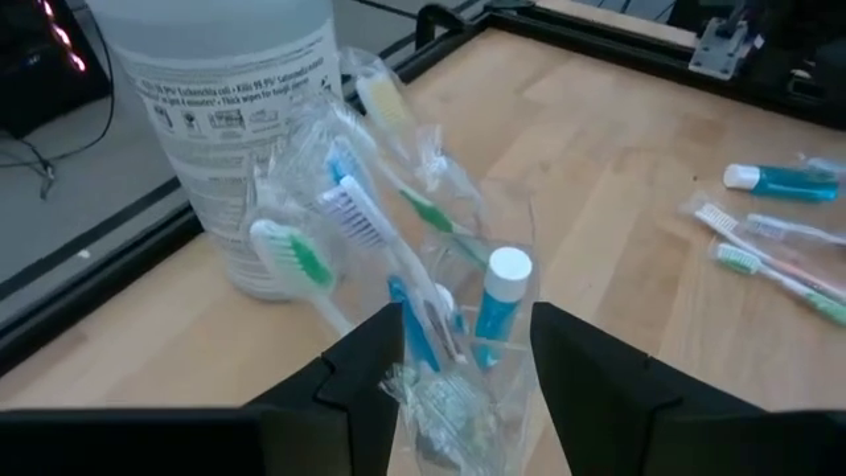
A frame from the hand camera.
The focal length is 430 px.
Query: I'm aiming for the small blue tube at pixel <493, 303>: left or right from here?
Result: right
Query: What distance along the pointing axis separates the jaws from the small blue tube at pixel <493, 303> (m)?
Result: 0.110
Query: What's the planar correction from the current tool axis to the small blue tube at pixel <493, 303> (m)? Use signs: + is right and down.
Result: (0.026, 0.055)
